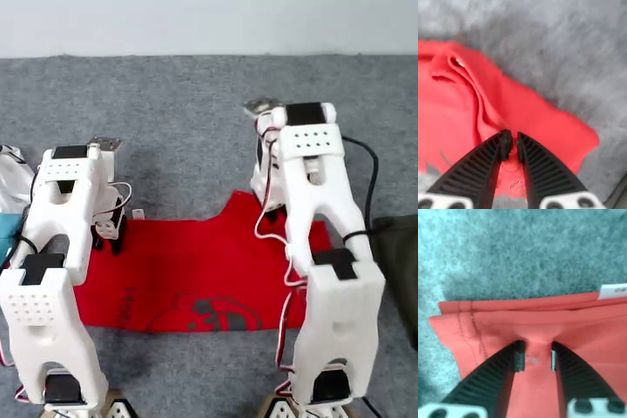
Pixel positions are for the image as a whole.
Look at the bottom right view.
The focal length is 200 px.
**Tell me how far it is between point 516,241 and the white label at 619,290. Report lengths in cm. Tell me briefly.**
Close to 6.0 centimeters.

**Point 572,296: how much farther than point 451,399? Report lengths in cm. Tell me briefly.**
Point 572,296 is 2.4 centimeters farther back.

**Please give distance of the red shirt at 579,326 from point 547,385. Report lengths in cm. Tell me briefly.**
Best guess: 5.4 centimeters.

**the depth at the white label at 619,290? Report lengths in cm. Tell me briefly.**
About 10.3 centimeters.

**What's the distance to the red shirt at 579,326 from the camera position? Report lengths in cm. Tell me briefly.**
11.5 centimeters from the camera.

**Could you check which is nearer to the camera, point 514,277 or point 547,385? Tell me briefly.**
Point 514,277, it seems.

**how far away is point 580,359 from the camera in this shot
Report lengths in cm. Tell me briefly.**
Approximately 10.5 centimeters.

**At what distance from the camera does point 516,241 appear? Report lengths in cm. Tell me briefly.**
Estimated at 10.0 centimeters.

